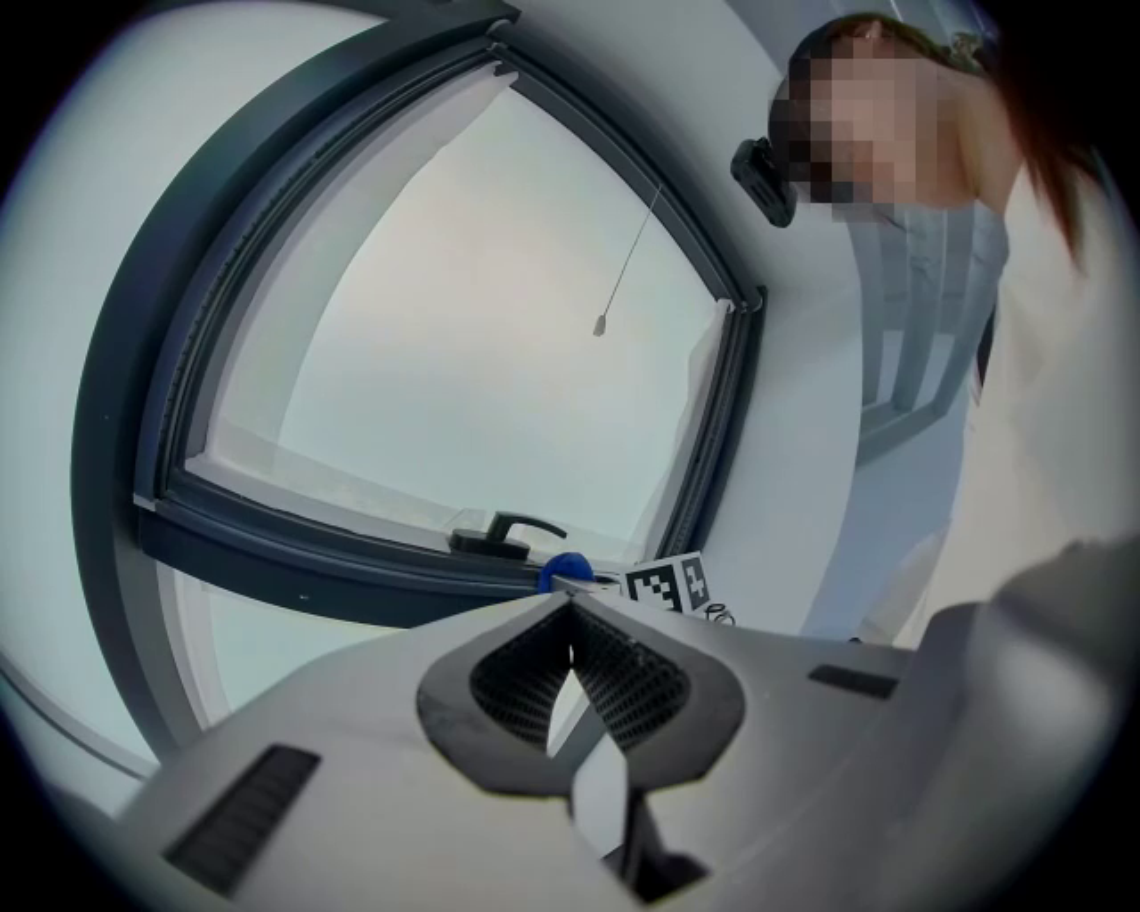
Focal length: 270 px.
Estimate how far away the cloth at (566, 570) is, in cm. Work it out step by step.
Actual size ≈ 7.4 cm
Edges: (538, 576), (591, 565)
Size in the image = √((591 - 538)² + (576 - 565)²) = 54 px
Depth = focal length × actual size / size in the image = 270 × 7.4 / 54 = 37.0 cm
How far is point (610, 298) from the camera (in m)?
0.42
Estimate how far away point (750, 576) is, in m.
0.45
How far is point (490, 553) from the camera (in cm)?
34.3
